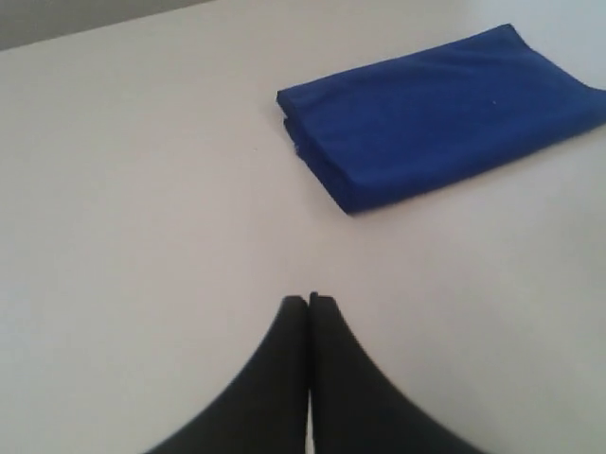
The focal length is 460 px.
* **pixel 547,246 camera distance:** 36 cm
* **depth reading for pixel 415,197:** 40 cm
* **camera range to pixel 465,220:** 38 cm
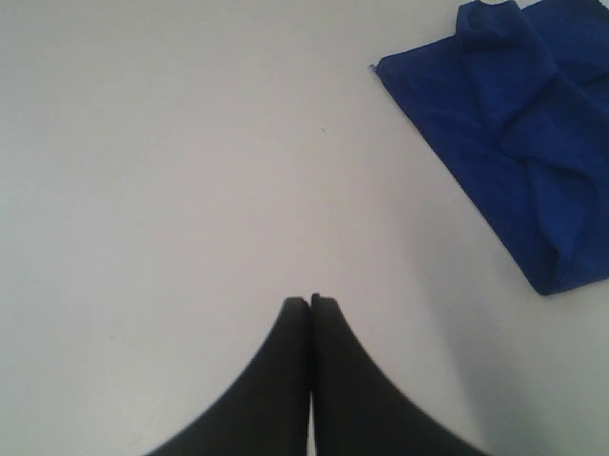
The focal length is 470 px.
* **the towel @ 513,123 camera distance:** 47 cm
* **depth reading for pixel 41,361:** 37 cm
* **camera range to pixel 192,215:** 44 cm
